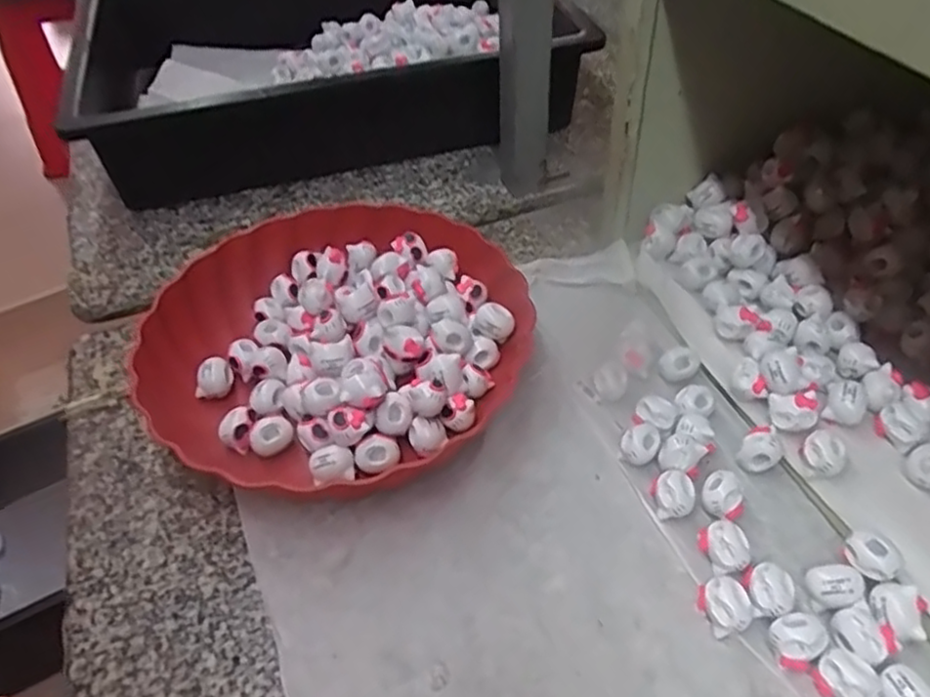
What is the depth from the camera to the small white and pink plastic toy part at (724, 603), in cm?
34.2
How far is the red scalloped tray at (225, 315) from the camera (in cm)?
46.4
